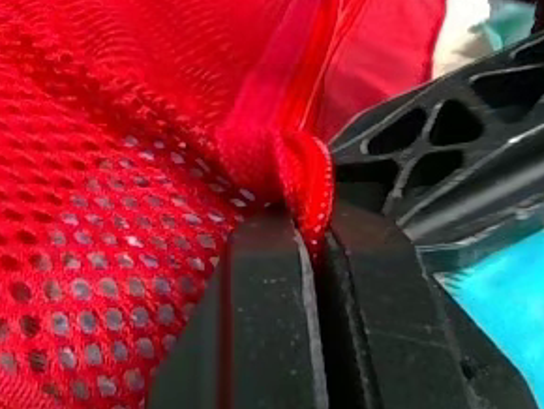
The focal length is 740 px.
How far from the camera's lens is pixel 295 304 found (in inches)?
2.71

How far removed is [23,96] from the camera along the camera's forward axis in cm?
12.2

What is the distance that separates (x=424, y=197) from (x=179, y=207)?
3.6 cm

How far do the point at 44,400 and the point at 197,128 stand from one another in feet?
0.18

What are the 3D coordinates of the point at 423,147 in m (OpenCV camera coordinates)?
(0.022, -0.009, 0.111)

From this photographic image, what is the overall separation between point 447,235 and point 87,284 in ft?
0.16

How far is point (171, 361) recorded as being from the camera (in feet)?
0.22

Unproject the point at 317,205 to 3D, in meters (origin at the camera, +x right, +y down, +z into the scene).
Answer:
(0.005, 0.000, 0.087)

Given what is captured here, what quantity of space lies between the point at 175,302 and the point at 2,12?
0.243 feet

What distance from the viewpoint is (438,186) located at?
0.342ft

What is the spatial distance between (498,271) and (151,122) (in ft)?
0.19

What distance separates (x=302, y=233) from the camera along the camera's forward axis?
3.29 inches

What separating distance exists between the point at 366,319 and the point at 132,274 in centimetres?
4.2

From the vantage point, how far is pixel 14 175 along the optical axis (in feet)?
0.36

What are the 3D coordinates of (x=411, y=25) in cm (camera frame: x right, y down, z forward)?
(4.6, -5.9, 24.3)

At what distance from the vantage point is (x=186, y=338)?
68 millimetres

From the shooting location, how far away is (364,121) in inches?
4.48

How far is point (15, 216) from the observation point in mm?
103
